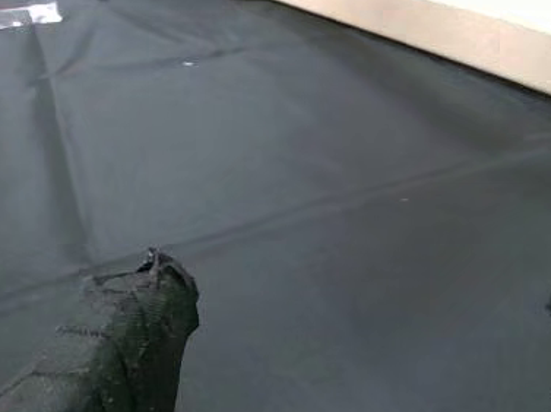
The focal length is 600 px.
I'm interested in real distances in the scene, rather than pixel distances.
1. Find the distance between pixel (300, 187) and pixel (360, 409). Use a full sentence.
Measured point to point, pixel (300, 187) and pixel (360, 409) are 11.5 cm apart.
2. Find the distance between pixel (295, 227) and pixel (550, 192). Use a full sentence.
Measured point to point, pixel (295, 227) and pixel (550, 192) are 10.7 cm apart.
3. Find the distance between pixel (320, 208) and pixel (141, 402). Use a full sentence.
Measured point to point, pixel (320, 208) and pixel (141, 402) are 16.7 cm apart.
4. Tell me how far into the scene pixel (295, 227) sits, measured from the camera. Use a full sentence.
In camera coordinates, pixel (295, 227) has a depth of 23.1 cm.
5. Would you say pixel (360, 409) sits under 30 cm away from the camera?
yes
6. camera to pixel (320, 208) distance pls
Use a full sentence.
The z-distance from the camera to pixel (320, 208) is 24.1 cm.
